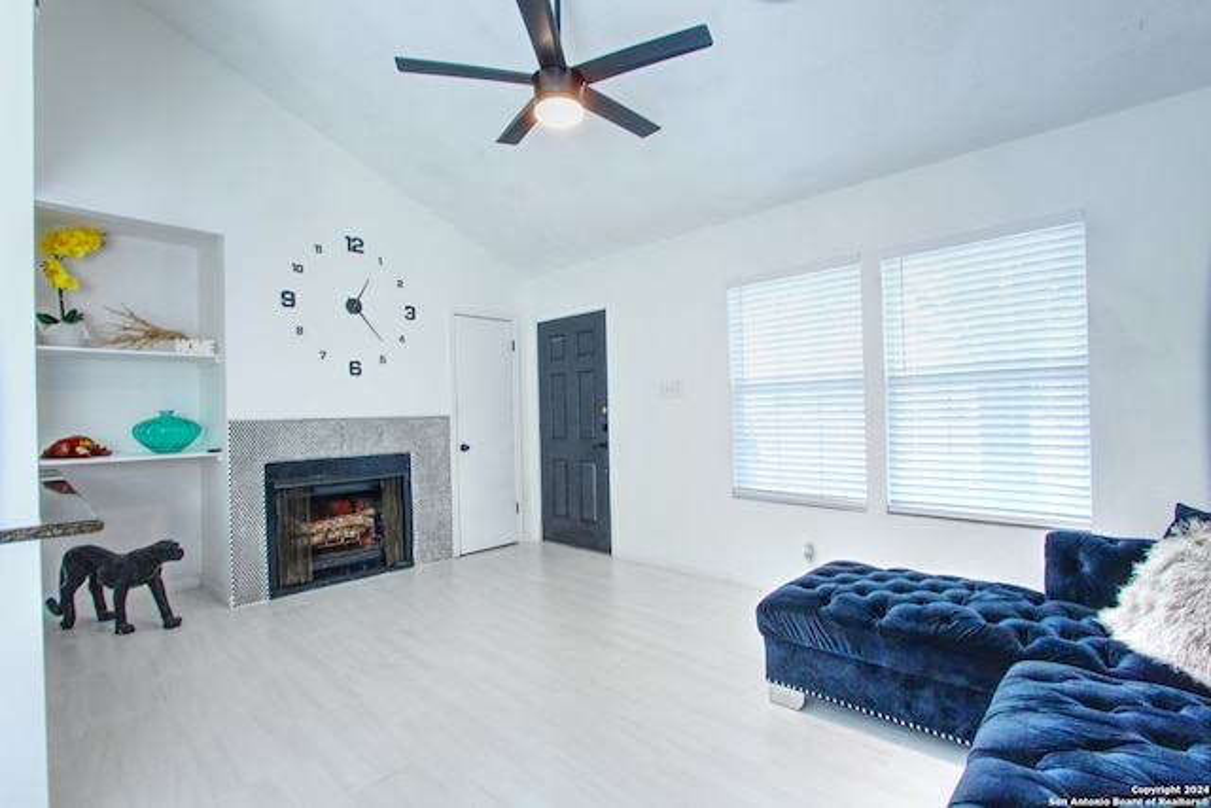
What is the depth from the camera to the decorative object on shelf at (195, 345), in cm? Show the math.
Edge pixels: (173, 345), (216, 348)
True size across the view ≈ 28.0 cm
Apparent size = √((216 - 173)² + (348 - 345)²) = 43 px
Focal length ≈ 570 px
Depth = focal length · true size / apparent size = 570 · 28.0 / 43 = 371.2 cm
